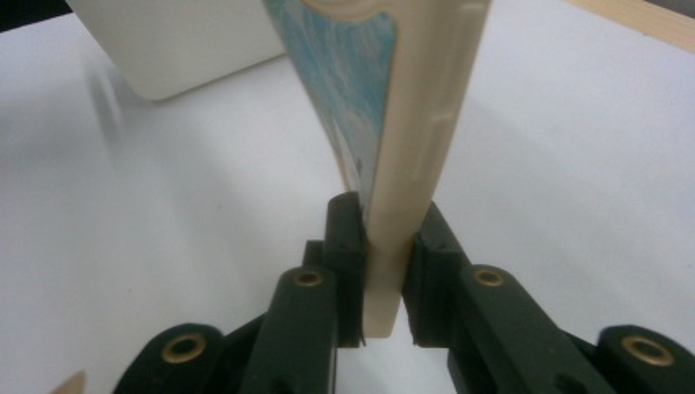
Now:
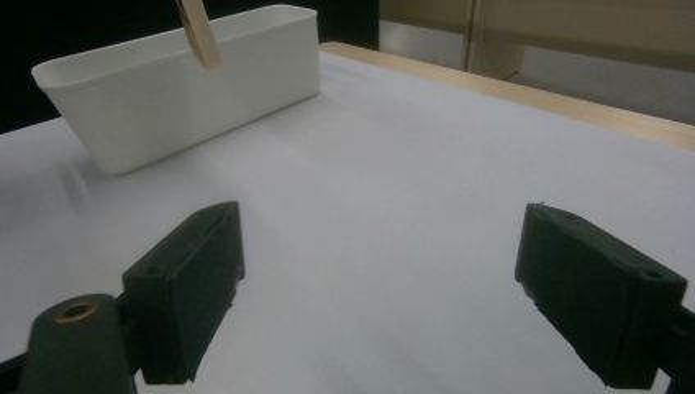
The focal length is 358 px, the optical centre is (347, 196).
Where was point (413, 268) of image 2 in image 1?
hidden
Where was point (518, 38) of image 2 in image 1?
out of view
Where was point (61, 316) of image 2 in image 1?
on the gripper
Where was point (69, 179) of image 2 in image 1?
[102, 99]
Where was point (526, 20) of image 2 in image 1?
out of view
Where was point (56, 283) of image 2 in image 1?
[87, 245]
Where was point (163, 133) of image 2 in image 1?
[207, 53]
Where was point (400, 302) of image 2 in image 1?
hidden
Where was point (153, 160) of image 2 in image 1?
[195, 85]
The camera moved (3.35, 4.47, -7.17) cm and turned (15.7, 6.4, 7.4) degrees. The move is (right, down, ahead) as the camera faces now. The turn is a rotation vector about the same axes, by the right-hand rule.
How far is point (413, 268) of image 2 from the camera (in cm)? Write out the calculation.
Same point in image 1: hidden, so can't triangulate
Depth by eye ≈ 23.3 cm
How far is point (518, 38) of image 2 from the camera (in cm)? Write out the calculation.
Same point in image 1: out of view, so can't triangulate
Depth by eye ≈ 156.6 cm
